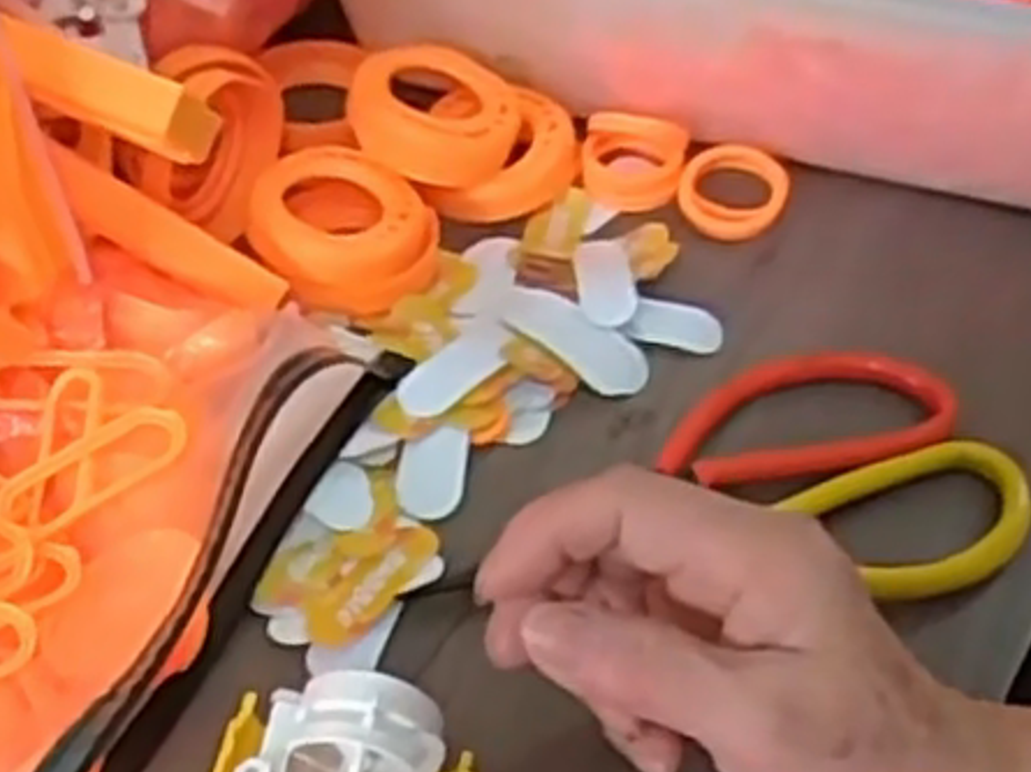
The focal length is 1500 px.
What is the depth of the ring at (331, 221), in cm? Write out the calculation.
Edge pixels: (246, 224), (439, 224)
Actual span ≈ 6.3 cm
Span in the image = 439 - 246 = 193 px
Depth = focal length × actual span / span in the image = 1500 × 6.3 / 193 = 49.0 cm
